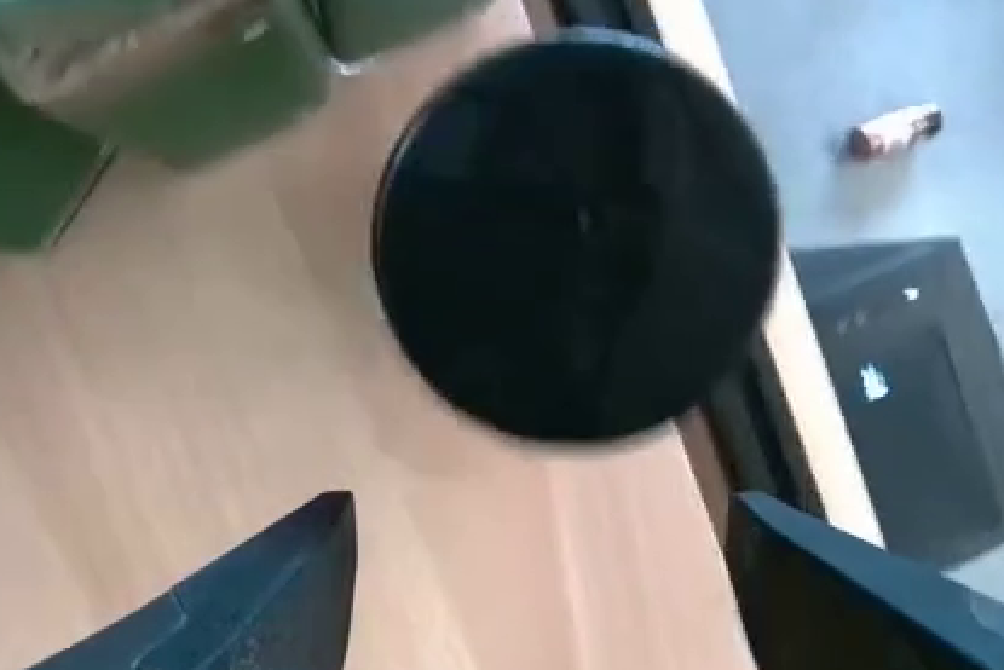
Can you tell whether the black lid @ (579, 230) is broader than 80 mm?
No.

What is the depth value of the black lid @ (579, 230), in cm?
9 cm.

